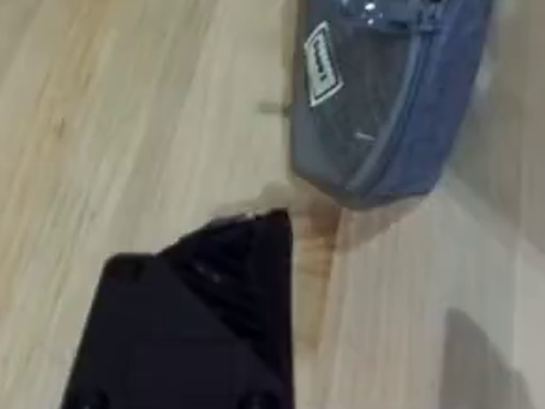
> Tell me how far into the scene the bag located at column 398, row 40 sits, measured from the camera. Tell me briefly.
Its depth is about 10.9 inches.
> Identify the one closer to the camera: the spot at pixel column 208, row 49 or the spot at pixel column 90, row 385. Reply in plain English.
The spot at pixel column 90, row 385, by the look of it.
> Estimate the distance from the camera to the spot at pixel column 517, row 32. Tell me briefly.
15.6 inches from the camera.
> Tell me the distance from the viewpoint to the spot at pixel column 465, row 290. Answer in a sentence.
The camera is 13.0 inches from the spot at pixel column 465, row 290.
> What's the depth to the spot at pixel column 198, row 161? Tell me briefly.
Somewhere near 13.5 inches.
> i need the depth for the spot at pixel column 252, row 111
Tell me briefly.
That's 14.1 inches.
